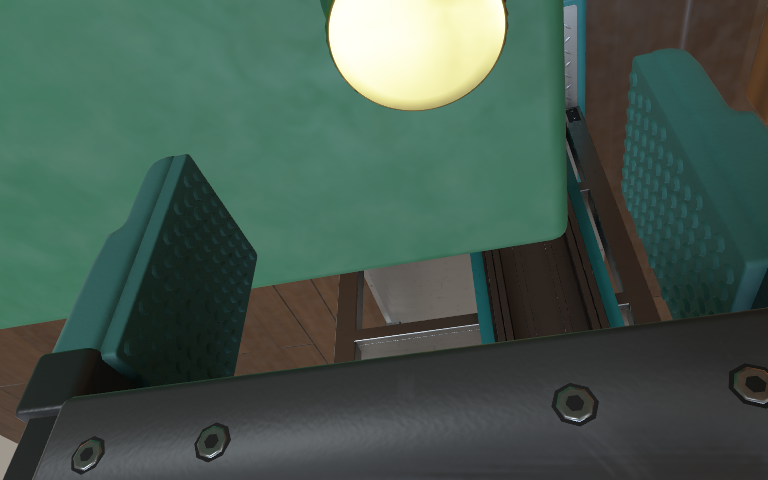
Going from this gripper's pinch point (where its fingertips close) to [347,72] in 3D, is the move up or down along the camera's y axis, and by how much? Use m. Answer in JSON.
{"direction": "up", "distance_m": 0.042}

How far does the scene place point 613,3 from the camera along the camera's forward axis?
1.176m

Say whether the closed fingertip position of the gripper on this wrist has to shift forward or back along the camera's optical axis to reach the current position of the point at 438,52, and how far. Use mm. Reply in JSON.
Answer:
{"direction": "forward", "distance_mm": 55}

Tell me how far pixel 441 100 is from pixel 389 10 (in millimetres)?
39

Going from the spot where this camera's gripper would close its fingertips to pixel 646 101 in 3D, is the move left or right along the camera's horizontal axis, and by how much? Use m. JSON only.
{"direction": "right", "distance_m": 0.041}

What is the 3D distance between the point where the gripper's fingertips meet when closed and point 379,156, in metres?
0.263

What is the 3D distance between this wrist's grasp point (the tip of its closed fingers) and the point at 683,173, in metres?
0.058

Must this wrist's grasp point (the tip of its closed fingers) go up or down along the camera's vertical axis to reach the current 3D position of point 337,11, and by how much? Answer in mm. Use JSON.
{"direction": "up", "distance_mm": 56}

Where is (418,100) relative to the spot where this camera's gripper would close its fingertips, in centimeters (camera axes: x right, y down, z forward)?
(0.6, -3.4, 7.0)

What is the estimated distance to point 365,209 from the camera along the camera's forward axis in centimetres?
43.0

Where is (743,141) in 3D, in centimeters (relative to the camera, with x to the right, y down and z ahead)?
(5.5, -1.5, 8.5)

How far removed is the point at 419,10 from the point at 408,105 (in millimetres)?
36

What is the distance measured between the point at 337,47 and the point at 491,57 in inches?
2.04

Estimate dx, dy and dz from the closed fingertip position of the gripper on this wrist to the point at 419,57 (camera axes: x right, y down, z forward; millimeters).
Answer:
(5, -46, 57)

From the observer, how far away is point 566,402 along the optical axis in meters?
0.060

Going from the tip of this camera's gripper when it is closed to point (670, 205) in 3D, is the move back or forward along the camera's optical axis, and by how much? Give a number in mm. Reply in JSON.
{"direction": "back", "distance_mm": 33}

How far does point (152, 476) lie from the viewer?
67mm

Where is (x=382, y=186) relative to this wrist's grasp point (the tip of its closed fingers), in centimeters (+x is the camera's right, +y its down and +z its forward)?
(-0.8, -2.4, 28.1)

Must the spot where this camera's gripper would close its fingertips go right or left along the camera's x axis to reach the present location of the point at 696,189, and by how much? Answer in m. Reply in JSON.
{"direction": "right", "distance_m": 0.042}

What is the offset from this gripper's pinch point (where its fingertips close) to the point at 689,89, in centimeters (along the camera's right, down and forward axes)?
(4.6, -1.0, -3.4)
